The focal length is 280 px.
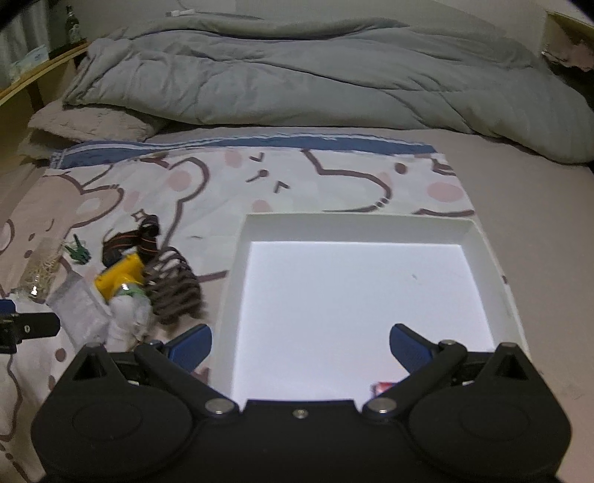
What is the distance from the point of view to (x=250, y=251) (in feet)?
1.190

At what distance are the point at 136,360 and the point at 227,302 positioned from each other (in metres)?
0.196

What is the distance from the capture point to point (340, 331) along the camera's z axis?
0.966 feet

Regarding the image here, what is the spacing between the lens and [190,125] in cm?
64.7

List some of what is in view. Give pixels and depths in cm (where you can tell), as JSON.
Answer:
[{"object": "small colourful packet", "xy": [384, 386]}, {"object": "white open box", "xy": [356, 219], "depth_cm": 34.7}]

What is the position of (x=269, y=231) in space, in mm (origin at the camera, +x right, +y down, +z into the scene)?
(-44, -35, 362)

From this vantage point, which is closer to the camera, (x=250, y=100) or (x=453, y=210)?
(x=453, y=210)

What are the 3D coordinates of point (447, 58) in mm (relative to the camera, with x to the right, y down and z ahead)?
(470, -650, 634)

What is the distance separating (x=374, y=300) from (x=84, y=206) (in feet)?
1.857

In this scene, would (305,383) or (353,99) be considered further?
(353,99)

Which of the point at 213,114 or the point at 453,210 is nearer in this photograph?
the point at 453,210

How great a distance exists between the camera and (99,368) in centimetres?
6.6

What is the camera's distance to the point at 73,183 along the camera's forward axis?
459mm

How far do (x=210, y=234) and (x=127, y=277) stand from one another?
13.7cm

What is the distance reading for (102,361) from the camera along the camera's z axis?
64 millimetres

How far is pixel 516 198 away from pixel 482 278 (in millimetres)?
323

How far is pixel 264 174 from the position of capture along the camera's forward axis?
1.468 ft

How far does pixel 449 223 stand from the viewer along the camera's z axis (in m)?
0.345
